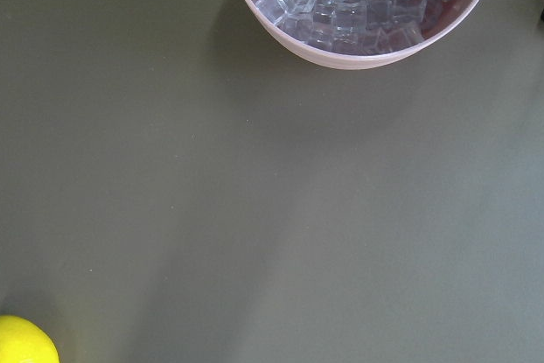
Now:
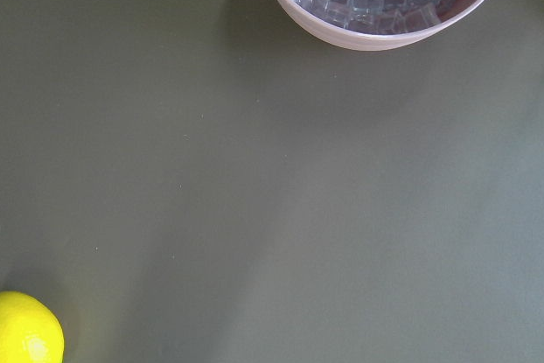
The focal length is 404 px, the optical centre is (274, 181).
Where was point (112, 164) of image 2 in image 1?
[105, 187]
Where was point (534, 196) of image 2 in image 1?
[528, 209]
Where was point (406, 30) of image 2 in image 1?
[390, 48]
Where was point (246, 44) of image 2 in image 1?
[234, 64]
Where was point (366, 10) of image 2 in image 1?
[350, 30]
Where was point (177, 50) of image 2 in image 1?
[167, 72]
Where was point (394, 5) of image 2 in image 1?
[377, 23]
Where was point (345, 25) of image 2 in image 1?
[329, 46]
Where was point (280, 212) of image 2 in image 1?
[271, 231]
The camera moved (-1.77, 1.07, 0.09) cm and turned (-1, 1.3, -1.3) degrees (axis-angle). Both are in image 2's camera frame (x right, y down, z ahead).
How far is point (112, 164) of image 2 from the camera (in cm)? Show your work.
Match in image 1: (105, 187)
Lens distortion: small
Corrected for the turn = (105, 187) rotated by (1, -1.3, 1.3) degrees = (94, 176)
Parallax in x = 94 - 112 = -18 px
Pixels from centre = 94 - 274 = -180 px
Depth = (focal length * move right - pixels from centre * move ahead) / parallax = (404 * (-1.77) - (-180) * 0.09) / (-18) = (-715.08 - (-16.2)) / (-18) = -698.88 / (-18) = 38.8 cm
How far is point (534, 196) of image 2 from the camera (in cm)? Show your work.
Match in image 1: (528, 209)
Lens distortion: small
Corrected for the turn = (528, 209) rotated by (1, -1.3, 1.3) degrees = (514, 207)
Parallax in x = 514 - 534 = -20 px
Pixels from centre = 514 - 274 = 240 px
Depth = (focal length * move right - pixels from centre * move ahead) / parallax = (404 * (-1.77) - 240 * 0.09) / (-20) = (-715.08 - 21.6) / (-20) = -736.68 / (-20) = 36.8 cm
